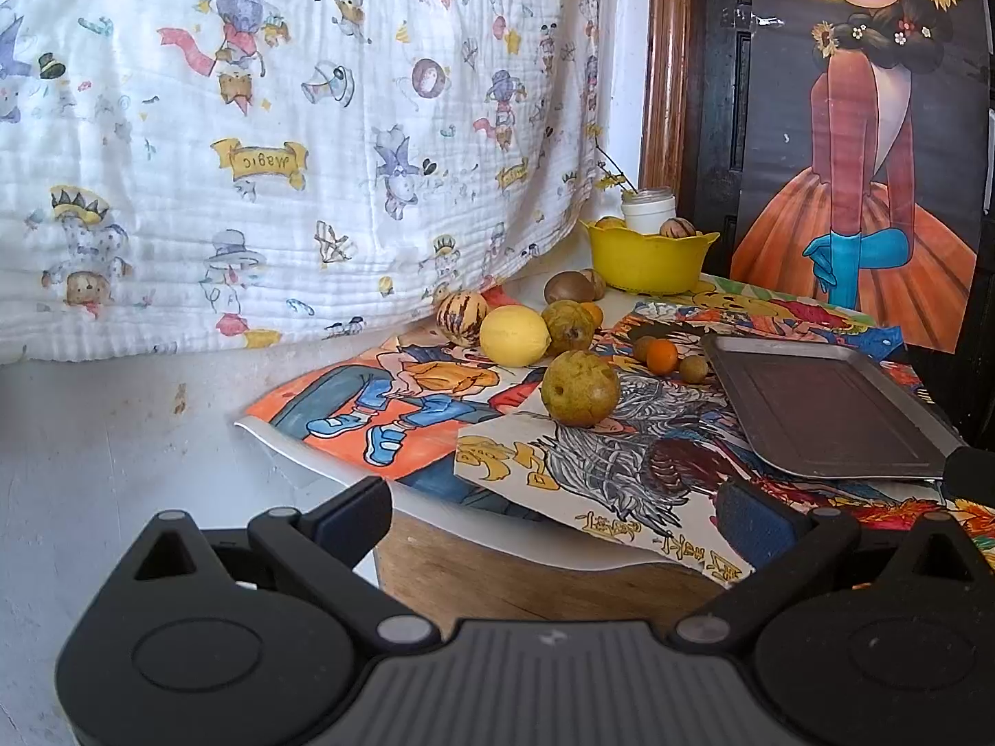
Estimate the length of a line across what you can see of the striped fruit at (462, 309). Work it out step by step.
True size ~ 4.8 cm
Opposite edges: (452, 341), (469, 292)
Apparent size = sqrt((469 - 452)**2 + (341 - 292)**2) = 52 px
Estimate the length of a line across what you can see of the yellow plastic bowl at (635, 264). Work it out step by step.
True size ~ 16.2 cm
Opposite edges: (592, 256), (701, 265)
Apparent size = sqrt((701 - 592)**2 + (265 - 256)**2) = 109 px
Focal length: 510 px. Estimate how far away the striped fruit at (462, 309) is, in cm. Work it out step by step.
Depth = focal length * true size / apparent size = 510 * 4.8 / 52 = 47.1 cm
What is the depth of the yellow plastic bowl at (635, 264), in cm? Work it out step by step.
Depth = focal length * true size / apparent size = 510 * 16.2 / 109 = 75.8 cm
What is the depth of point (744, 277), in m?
1.060
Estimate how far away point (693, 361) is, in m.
0.440
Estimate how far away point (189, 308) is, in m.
0.244
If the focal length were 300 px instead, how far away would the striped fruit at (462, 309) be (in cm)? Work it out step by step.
Depth = focal length * true size / apparent size = 300 * 4.8 / 52 = 27.7 cm
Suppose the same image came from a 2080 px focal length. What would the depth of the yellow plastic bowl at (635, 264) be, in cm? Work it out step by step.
Depth = focal length * true size / apparent size = 2080 * 16.2 / 109 = 309.1 cm
